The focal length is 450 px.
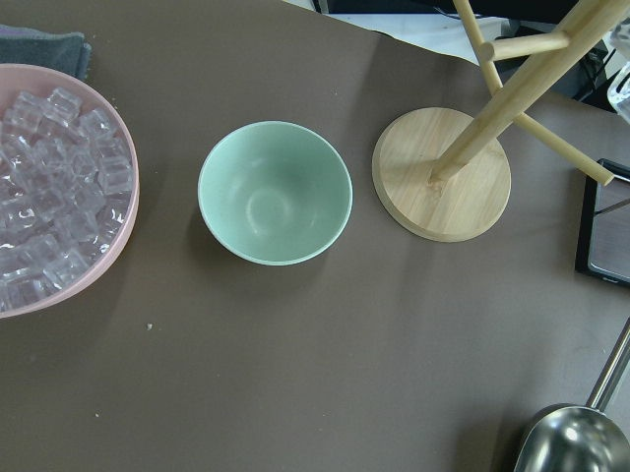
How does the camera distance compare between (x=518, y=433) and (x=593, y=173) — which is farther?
(x=518, y=433)

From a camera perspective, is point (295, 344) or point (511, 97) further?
point (295, 344)

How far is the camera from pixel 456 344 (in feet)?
1.435

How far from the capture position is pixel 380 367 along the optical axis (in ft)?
1.384

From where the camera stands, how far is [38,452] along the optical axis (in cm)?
36.7

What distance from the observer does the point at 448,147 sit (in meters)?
0.439

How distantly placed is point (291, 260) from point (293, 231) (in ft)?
0.178

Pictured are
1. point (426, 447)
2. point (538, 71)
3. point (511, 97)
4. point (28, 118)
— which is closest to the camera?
point (538, 71)

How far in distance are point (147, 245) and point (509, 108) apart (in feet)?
1.084

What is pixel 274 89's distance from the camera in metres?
0.487

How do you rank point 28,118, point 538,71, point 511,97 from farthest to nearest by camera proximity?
point 28,118 → point 511,97 → point 538,71

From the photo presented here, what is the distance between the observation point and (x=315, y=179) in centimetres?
43.4

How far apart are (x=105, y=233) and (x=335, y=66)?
0.304 meters

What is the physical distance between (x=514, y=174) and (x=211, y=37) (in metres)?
0.363

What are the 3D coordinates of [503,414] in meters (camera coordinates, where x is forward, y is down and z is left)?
(0.425, 0.169, -0.175)

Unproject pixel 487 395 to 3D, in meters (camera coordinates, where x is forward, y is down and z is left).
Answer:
(0.428, 0.152, -0.161)

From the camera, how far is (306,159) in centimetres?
43.0

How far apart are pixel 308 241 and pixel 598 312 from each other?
1.021 feet

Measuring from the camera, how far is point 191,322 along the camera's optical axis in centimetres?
41.1

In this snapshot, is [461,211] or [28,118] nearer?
[28,118]

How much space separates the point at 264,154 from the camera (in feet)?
1.419

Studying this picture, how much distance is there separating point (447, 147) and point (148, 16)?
1.153 feet

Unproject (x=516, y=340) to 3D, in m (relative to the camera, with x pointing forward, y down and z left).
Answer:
(0.446, 0.104, -0.196)
